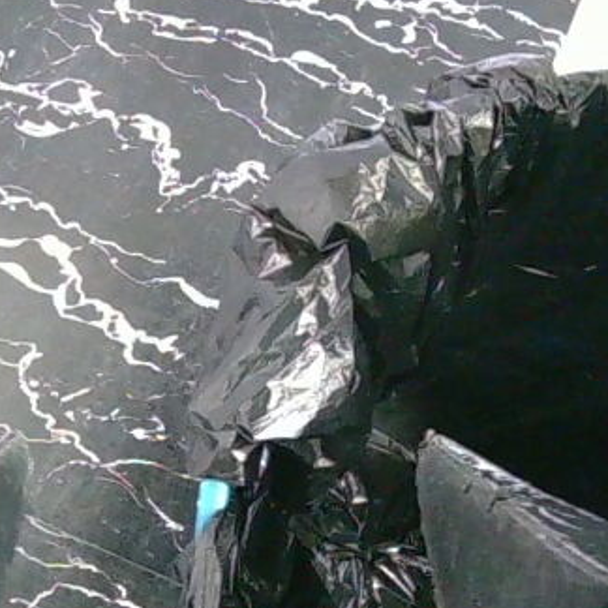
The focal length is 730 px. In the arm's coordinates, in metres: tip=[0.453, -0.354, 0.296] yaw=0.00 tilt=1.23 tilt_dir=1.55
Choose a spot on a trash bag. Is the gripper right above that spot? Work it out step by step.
Trash bag: at (550, 271)
Going straight down, the gripper lands at: (216, 452)
Offset right in the picture ≈ 0.121 m
Offset up in the picture ≈ 0.087 m
Picture right, in the arm's axes = (cos(yaw), sin(yaw)) = (cos(0.00), sin(0.00)) = (1.000, 0.000)
Picture up, in the arm's axes = (-sin(yaw), cos(yaw)) = (0.000, 1.000)
Move = offset right × picture right + offset up × picture up = 0.121 × (1.000, 0.000) + 0.087 × (0.000, 1.000) = (0.121, 0.087) m
Goal = tip + move = (0.453, -0.354) + (0.121, 0.087) = (0.574, -0.267) m
Distance to move = √(0.121² + 0.087²) = 0.149 m
Lined up (within 0.02 m)? 0.149 ≥ 0.02, so no
